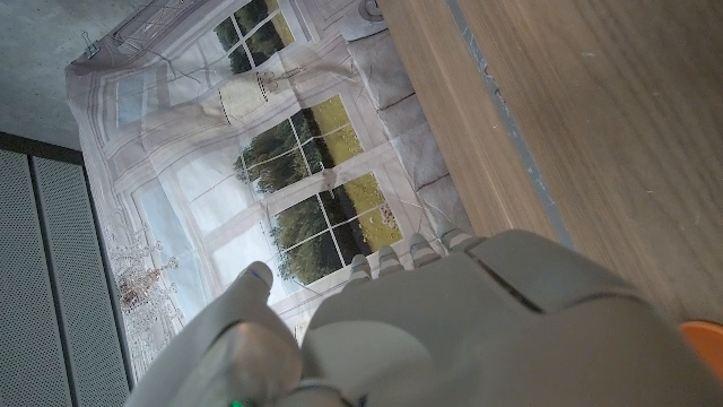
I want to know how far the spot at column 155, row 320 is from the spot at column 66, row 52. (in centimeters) 96.4
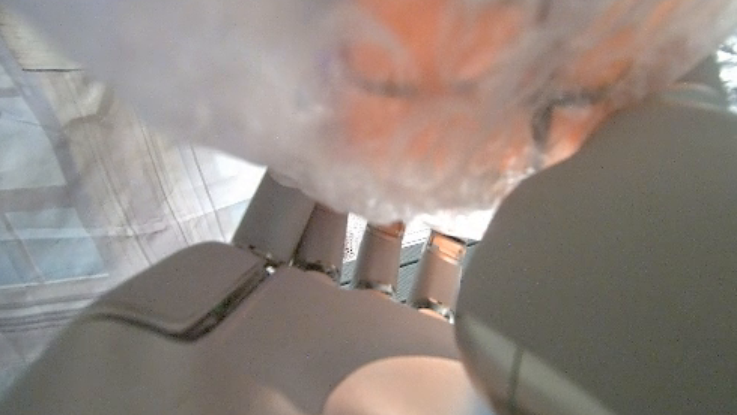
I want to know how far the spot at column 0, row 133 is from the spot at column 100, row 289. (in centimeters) 22.8
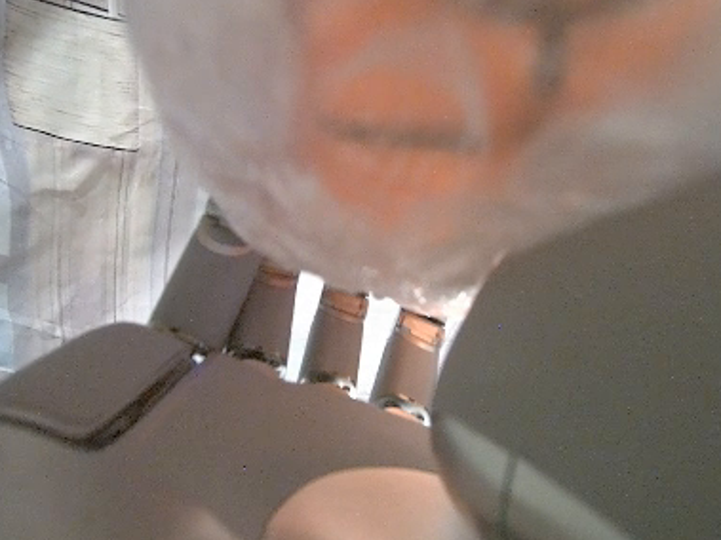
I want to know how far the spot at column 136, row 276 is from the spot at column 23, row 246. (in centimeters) 11.7
